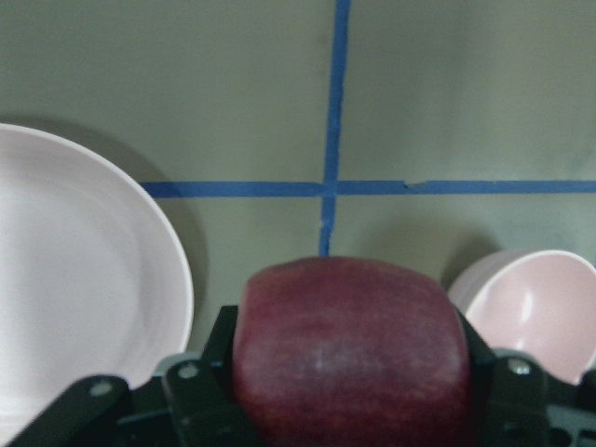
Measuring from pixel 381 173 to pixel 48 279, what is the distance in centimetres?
21.3

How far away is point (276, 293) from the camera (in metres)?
0.128

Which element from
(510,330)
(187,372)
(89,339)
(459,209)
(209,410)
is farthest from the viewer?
(510,330)

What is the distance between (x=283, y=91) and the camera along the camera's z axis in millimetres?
267

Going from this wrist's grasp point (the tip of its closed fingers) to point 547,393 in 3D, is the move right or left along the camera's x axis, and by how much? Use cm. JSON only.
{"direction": "right", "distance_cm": 4.3}

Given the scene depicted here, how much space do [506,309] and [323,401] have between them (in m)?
0.282

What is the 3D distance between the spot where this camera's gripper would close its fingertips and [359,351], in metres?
0.049

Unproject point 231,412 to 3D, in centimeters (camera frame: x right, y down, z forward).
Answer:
(-1.4, 3.7, 8.5)

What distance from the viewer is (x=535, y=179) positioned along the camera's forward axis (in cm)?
32.7

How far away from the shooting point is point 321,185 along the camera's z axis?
0.286 meters

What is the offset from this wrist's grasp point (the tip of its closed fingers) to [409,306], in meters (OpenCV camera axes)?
(0.017, -0.015, -0.039)

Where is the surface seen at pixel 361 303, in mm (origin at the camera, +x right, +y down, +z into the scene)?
(15, 22, 119)

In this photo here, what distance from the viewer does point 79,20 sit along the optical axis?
23.2 centimetres

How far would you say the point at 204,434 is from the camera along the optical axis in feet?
0.259

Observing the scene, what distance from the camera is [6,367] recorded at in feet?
0.823

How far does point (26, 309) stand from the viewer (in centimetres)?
24.8

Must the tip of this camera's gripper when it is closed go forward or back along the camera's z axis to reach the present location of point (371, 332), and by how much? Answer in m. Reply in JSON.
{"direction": "back", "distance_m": 0.046}

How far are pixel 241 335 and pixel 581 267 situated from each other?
0.875ft

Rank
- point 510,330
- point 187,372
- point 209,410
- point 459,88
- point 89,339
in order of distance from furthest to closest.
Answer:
point 510,330 > point 459,88 > point 89,339 > point 187,372 > point 209,410

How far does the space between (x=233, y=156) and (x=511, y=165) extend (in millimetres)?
202

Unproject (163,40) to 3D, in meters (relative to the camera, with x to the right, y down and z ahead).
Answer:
(-0.080, -0.102, 0.244)

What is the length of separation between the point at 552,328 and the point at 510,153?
13.9cm

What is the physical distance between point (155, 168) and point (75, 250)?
0.064m

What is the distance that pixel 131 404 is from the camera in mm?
103

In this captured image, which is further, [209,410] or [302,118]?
[302,118]

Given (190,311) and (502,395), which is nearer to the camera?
(502,395)
